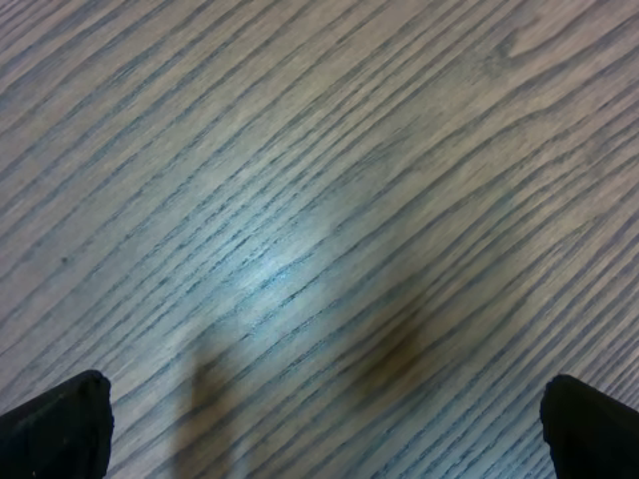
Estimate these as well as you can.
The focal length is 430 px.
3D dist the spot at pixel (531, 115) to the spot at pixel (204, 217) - 124 mm
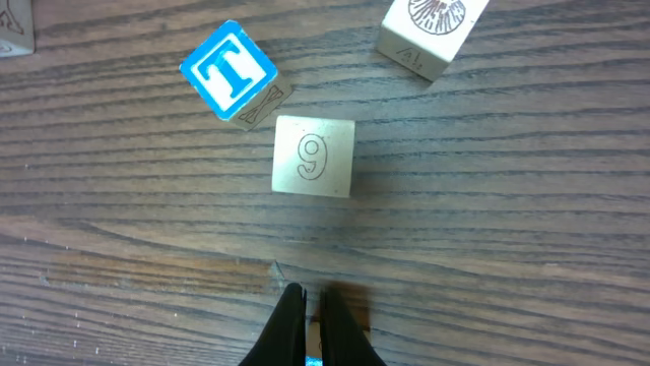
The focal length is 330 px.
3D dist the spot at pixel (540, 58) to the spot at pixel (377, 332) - 146 mm
